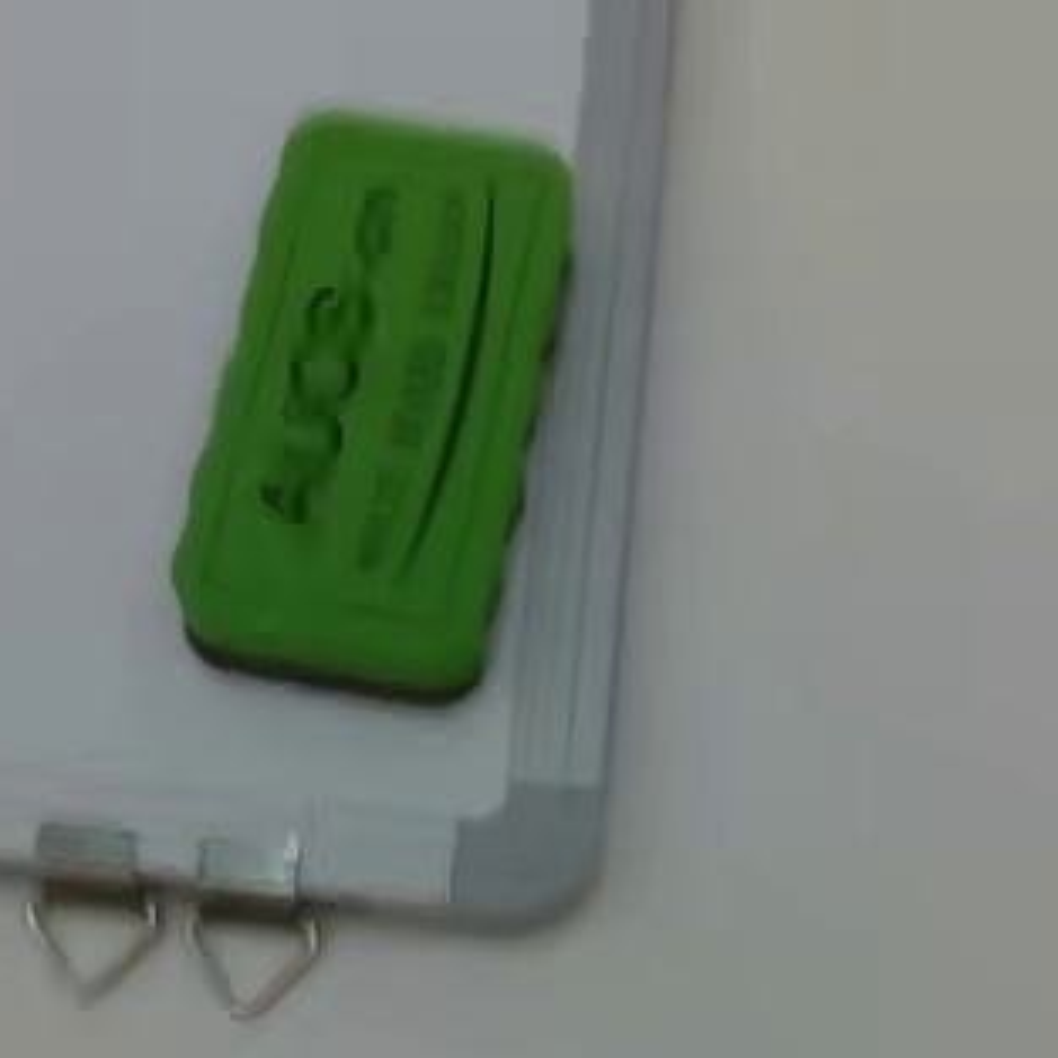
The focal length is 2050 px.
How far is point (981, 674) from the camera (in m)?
0.393
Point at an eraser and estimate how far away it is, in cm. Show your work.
Pixel: (373, 403)
Edges: (224, 367), (530, 438)
Apparent size = sqrt((530 - 224)**2 + (438 - 367)**2) = 314 px
Actual size ~ 5.9 cm
Depth = focal length * actual size / apparent size = 2050 * 5.9 / 314 = 38.5 cm
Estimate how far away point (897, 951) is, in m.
0.373
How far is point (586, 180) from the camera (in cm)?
42.5
